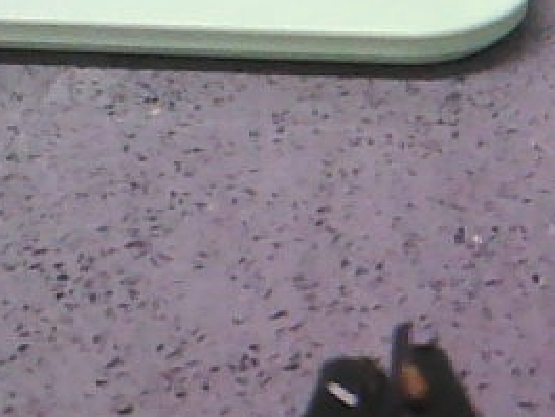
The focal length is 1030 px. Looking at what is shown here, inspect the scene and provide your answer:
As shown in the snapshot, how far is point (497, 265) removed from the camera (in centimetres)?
21.0

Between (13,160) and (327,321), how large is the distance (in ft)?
0.31

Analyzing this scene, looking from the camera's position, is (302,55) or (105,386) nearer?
(105,386)

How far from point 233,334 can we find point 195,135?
71 mm

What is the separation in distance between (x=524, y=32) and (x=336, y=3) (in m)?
0.06

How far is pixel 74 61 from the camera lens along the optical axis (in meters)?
0.29

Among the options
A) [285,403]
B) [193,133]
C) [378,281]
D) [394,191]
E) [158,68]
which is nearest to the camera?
[285,403]

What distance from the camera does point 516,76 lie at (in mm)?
269

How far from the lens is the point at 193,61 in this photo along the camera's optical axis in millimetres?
285

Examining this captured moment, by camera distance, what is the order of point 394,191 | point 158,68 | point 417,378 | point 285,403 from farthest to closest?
point 158,68 > point 394,191 > point 285,403 > point 417,378

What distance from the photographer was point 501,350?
191 millimetres

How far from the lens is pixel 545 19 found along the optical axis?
11.55 inches

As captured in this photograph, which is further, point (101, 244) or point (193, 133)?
point (193, 133)

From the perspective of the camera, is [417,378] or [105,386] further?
[105,386]

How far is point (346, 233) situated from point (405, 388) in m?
0.12

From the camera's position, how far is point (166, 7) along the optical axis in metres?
0.31

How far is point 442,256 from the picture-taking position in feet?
0.70

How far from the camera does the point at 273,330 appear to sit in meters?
0.20

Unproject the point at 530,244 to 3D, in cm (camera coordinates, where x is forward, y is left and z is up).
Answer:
(21.5, -5.3, -0.8)

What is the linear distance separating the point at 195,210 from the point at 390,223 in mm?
43

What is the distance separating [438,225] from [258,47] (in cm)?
8.2

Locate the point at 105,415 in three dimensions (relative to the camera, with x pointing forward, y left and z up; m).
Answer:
(0.187, 0.030, -0.036)

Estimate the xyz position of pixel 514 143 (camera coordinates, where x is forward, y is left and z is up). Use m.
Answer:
(0.244, -0.057, 0.016)
